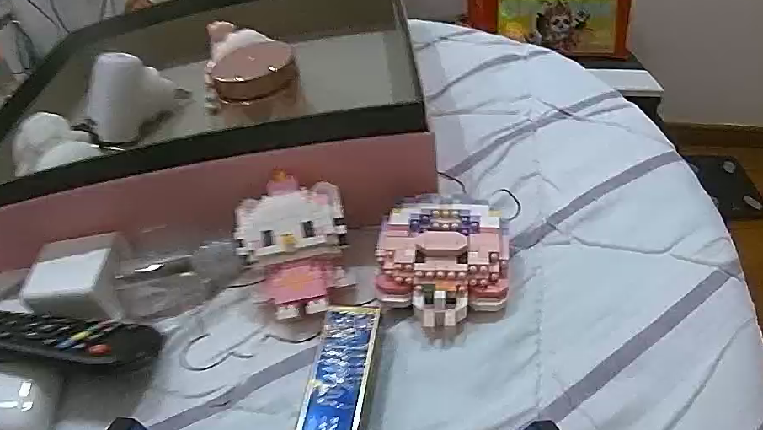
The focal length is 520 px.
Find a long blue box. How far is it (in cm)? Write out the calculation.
Location: (335, 415)
Opposite edges: (302, 407), (363, 421)
Apparent span = √((363 - 302)² + (421 - 407)²) = 63 px
True span ≈ 2.0 cm
Distance from the camera = focal length · true span / apparent span = 520 · 2.0 / 63 = 16.5 cm
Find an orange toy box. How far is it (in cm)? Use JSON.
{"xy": [547, 11], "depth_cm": 82.3}
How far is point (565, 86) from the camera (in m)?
0.275
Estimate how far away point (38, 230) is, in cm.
23.8
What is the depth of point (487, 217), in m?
0.193
